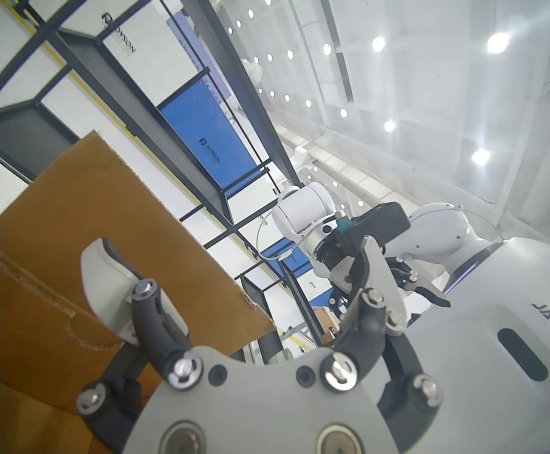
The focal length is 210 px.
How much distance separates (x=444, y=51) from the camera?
340.5cm

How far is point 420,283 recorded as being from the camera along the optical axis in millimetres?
248

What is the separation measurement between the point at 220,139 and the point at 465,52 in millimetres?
4506

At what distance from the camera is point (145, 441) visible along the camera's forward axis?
1.77 inches

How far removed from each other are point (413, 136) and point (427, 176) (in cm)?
94.8

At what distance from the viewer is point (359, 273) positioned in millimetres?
103

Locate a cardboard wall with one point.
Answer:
[108,207]

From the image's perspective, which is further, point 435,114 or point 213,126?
point 435,114

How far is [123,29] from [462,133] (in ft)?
18.111

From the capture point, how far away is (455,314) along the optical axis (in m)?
0.300

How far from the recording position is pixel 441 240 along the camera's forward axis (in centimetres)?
39.2

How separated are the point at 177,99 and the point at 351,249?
8.778 ft

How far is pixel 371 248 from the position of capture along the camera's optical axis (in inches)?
4.28

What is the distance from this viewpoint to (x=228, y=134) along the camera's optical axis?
262.8 centimetres

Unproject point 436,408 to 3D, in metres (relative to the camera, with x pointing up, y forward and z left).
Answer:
(-0.053, 0.055, -0.052)

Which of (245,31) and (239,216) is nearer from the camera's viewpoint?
(239,216)

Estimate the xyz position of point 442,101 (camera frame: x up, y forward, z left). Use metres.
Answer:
(2.580, 3.813, -3.589)

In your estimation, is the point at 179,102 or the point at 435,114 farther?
the point at 435,114
